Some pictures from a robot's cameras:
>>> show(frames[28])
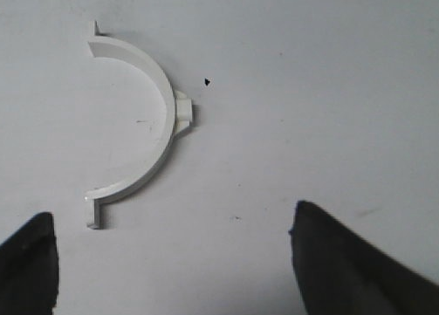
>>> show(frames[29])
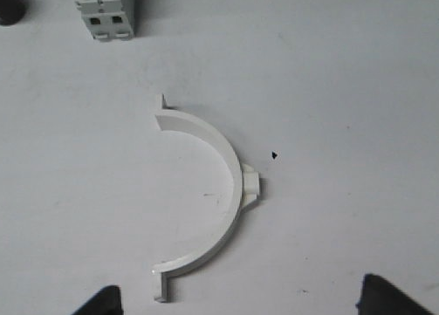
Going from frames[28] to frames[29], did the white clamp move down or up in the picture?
down
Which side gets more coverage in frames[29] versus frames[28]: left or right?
left
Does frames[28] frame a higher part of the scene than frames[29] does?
no
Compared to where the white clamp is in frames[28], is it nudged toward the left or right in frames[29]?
right
